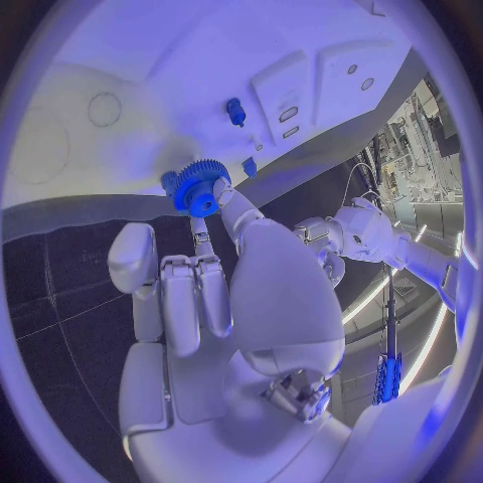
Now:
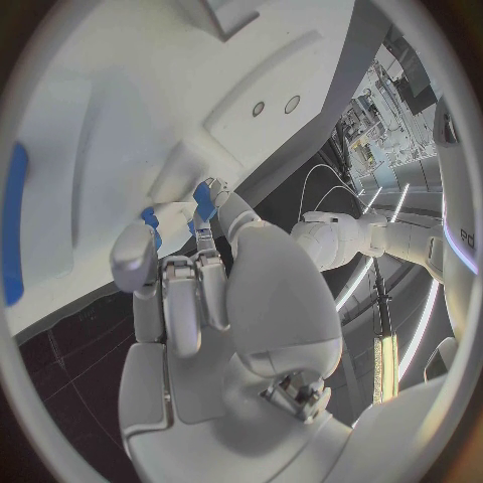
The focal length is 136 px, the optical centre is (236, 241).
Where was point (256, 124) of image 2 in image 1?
[343, 82]
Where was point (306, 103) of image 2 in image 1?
[372, 91]
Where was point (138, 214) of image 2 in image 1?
[226, 98]
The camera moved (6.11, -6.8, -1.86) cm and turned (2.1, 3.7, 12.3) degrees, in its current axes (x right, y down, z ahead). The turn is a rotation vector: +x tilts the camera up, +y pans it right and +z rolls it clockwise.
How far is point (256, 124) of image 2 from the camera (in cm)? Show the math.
Match in image 1: (343, 82)
Lens distortion: too large to triangulate
Depth by eye ≈ 11.0 cm
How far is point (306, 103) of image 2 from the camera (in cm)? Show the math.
Match in image 1: (372, 91)
Lens distortion: too large to triangulate
Depth by eye ≈ 12.0 cm
